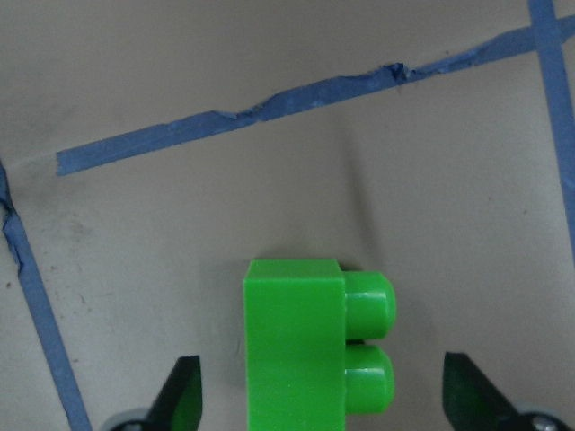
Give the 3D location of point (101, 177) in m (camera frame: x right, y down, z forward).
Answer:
(-0.081, -0.017, 0.181)

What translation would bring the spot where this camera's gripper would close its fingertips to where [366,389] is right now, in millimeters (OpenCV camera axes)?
(18, 9, 1)

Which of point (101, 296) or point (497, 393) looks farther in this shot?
point (101, 296)

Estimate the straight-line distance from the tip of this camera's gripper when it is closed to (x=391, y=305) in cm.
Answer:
3.6

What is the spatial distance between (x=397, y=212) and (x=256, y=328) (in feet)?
0.253

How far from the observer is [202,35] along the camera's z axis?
0.172 metres

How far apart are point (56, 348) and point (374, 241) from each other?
0.502ft

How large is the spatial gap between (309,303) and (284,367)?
27 millimetres

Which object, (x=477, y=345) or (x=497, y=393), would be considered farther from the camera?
(x=477, y=345)

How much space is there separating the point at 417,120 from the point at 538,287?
9.1 centimetres

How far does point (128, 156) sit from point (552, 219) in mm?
184

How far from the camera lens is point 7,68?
0.175 metres

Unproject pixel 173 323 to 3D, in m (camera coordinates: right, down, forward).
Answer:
(-0.052, 0.049, 0.189)

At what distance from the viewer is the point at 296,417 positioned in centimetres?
15.8

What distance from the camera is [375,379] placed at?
162mm

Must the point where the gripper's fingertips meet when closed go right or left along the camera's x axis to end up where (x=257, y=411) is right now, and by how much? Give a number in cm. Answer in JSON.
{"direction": "left", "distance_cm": 2.4}

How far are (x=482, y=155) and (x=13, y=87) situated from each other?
201mm

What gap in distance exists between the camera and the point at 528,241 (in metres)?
0.181

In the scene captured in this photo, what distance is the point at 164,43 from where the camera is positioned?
172mm

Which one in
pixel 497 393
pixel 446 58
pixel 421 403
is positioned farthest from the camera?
pixel 421 403

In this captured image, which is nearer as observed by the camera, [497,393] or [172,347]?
[497,393]

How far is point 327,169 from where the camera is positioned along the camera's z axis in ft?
0.584

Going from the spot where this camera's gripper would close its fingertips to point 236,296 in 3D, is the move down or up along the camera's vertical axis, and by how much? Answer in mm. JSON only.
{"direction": "up", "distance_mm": 21}

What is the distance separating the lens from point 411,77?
6.78 inches

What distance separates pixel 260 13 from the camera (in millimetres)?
170

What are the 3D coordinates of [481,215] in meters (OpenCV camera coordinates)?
(0.082, 0.000, 0.179)

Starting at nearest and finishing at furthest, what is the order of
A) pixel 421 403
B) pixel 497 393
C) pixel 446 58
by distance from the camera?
pixel 497 393 → pixel 446 58 → pixel 421 403
